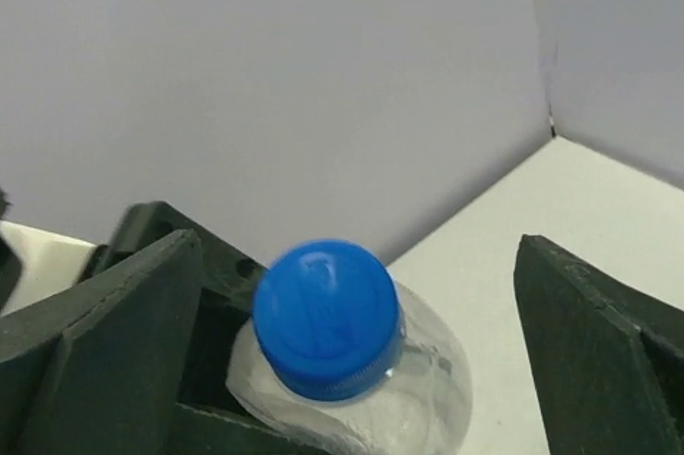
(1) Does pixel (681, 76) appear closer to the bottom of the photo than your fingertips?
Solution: no
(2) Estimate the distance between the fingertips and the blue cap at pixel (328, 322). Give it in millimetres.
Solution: 29 mm
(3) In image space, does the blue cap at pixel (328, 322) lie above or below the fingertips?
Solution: below
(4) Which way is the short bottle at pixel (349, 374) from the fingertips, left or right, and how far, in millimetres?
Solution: left by 1 mm
